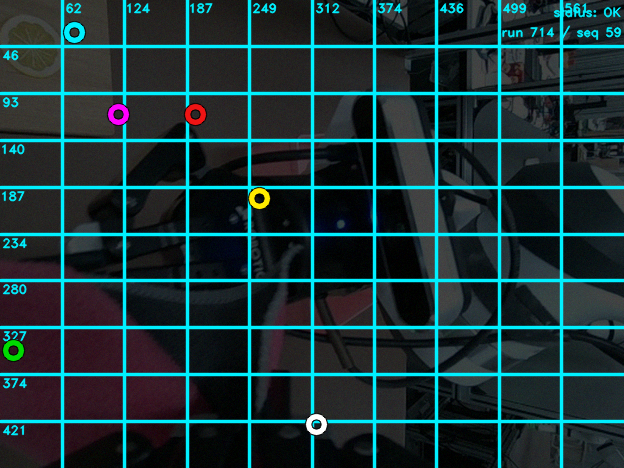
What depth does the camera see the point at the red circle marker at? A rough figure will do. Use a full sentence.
Relative to the camera, the point at the red circle marker sits at a depth of 63cm.
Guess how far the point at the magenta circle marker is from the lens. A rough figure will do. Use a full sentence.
The camera sees the point at the magenta circle marker at a depth of 53cm.
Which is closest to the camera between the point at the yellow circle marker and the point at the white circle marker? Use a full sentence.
In this photo, of the point at the yellow circle marker and the point at the white circle marker, the one closer to the camera is the point at the white circle marker.
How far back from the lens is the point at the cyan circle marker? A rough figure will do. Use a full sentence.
The range from the camera to the point at the cyan circle marker is 46cm.
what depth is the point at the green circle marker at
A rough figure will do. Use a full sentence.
The range from the camera to the point at the green circle marker is 14cm.
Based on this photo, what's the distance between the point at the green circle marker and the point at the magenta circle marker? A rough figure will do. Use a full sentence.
From the point at the green circle marker to the point at the magenta circle marker it is 45cm.
